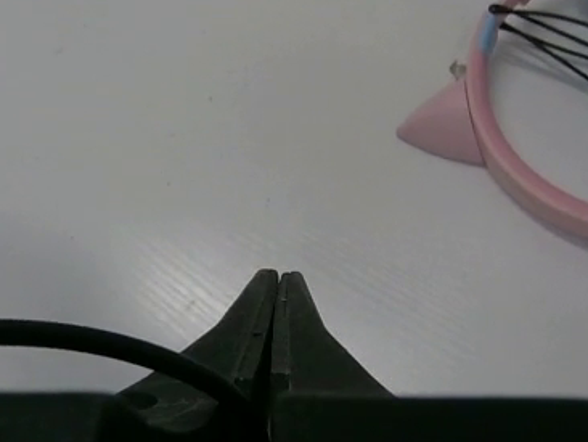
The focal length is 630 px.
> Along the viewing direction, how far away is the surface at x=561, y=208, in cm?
About 30.3 cm
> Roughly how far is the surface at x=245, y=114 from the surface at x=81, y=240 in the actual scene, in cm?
About 12.2 cm
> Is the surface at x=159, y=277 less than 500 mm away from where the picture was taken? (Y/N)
Y
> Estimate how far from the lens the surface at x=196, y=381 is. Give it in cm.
About 8.3 cm
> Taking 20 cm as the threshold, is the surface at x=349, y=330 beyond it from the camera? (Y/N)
Y
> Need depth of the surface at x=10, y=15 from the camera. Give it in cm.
About 45.9 cm
